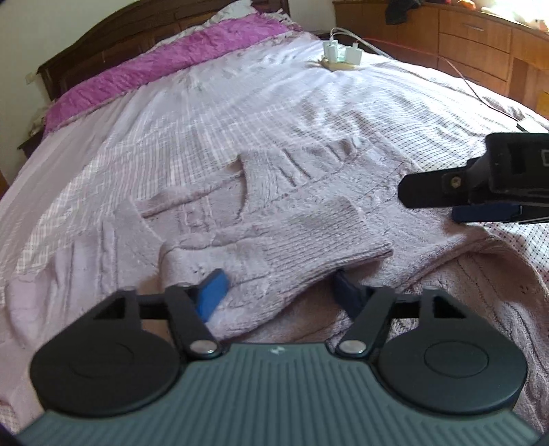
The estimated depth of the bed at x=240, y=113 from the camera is 44 cm.
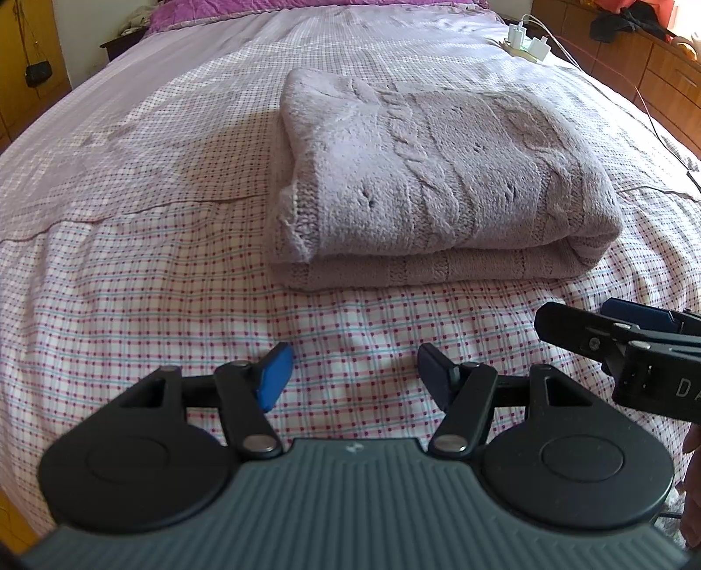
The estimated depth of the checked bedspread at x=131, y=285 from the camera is 16 cm.
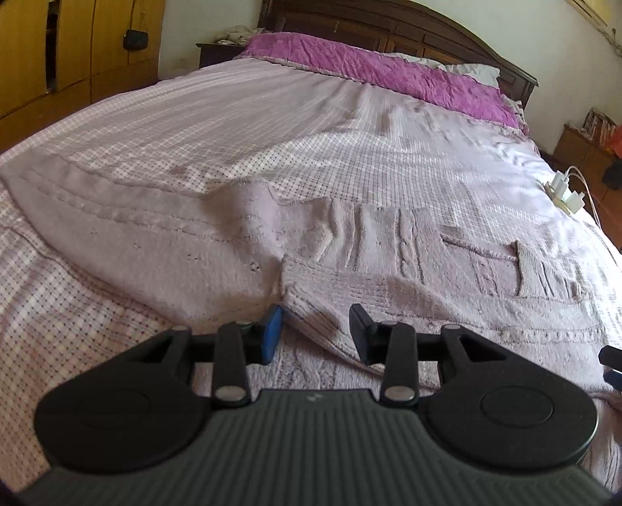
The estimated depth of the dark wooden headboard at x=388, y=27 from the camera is 155 cm.
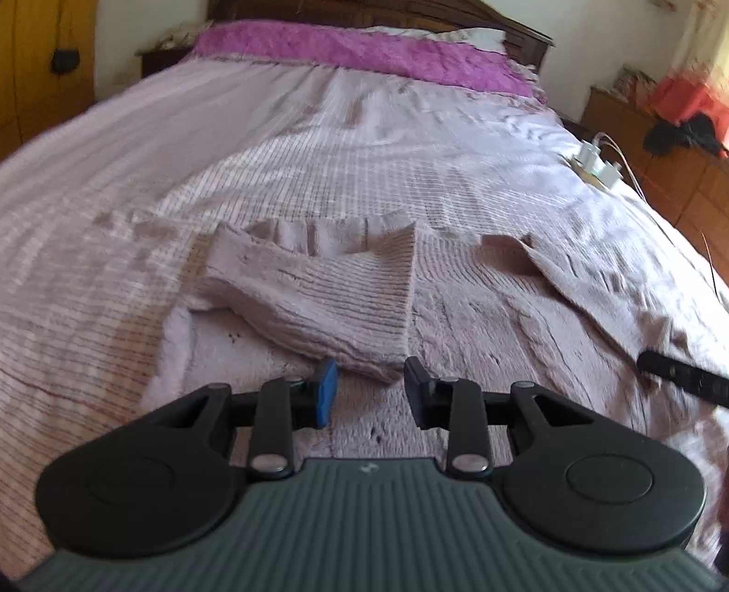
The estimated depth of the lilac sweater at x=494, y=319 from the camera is 23 cm.
